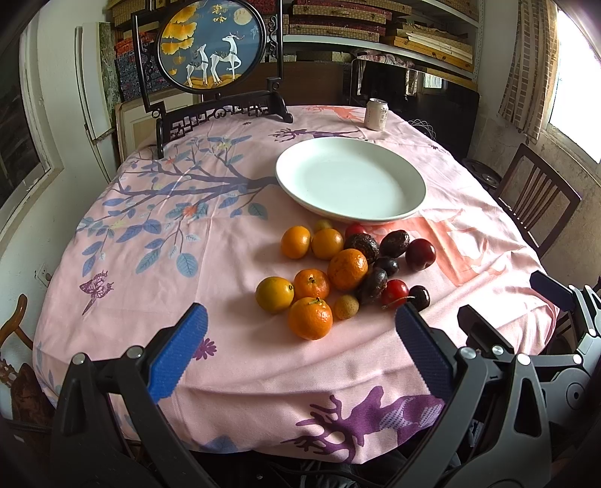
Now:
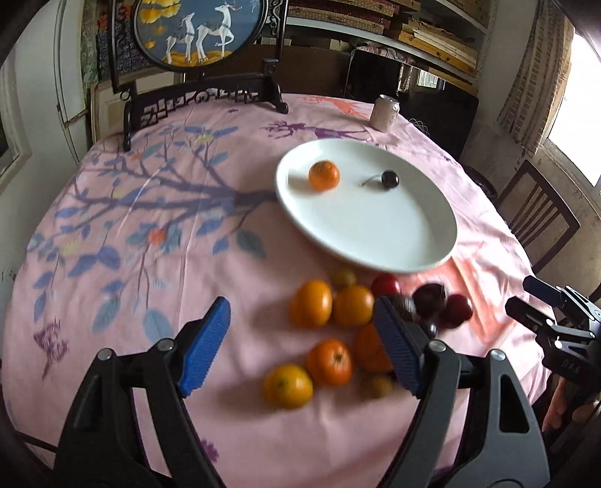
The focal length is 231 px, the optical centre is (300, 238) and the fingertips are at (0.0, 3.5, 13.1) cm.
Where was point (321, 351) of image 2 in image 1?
[302, 275]
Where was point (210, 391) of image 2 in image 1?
[219, 301]
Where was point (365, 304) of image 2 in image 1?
[334, 241]
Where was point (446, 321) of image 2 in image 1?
[411, 262]
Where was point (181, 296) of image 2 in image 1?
[206, 244]
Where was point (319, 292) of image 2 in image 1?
[300, 233]
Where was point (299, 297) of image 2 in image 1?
[285, 237]
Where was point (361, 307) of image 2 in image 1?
[332, 242]
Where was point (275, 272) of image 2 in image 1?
[273, 226]
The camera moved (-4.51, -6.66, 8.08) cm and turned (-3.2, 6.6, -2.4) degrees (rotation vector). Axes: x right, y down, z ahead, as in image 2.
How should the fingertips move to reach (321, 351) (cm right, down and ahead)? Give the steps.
In image 1: (302, 275)
Lens distortion: too large to triangulate
Depth ≈ 15.2 cm
Right of the camera ≈ 1.5 cm
Down from the camera ≈ 8.2 cm
Offset = (right, down, depth) − fingertips = (1.5, 8.2, 15.2) − (0.0, 3.5, 13.1) = (1.5, 4.7, 2.1) cm
Between the fingers? no
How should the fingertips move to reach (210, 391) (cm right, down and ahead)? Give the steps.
In image 1: (219, 301)
Lens distortion: too large to triangulate
Depth ≈ 13.9 cm
Right of the camera ≈ -6.9 cm
Down from the camera ≈ 11.8 cm
Offset = (right, down, depth) − fingertips = (-6.9, 11.8, 13.9) − (0.0, 3.5, 13.1) = (-6.9, 8.3, 0.8) cm
Between the fingers? no
